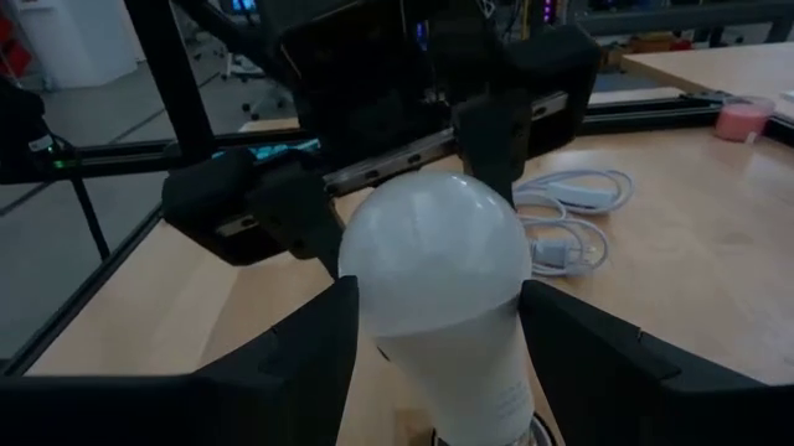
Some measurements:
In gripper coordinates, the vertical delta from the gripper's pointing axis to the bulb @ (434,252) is 1.3 centimeters up.
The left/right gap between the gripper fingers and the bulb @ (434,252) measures 0.2 centimeters left.
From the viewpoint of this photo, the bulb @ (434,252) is 10.2 centimeters away.
